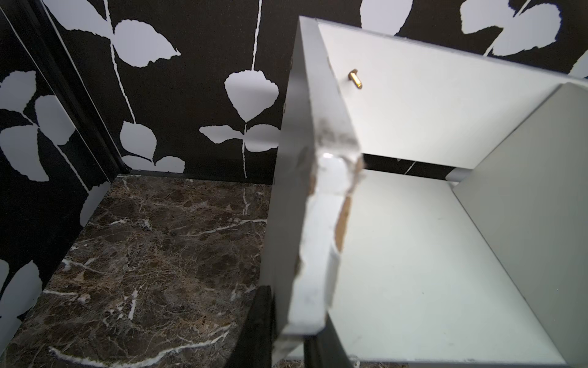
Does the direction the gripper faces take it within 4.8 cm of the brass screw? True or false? false
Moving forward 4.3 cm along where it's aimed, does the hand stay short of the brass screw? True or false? true
